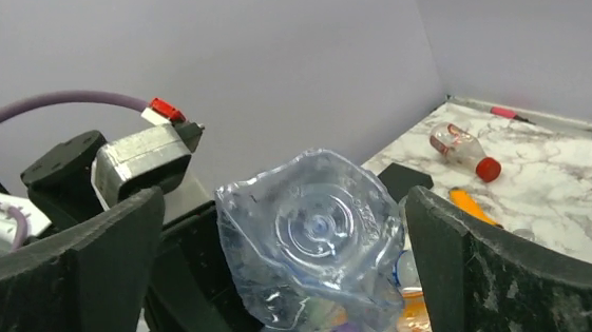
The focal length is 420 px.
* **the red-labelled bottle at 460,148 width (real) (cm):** 6
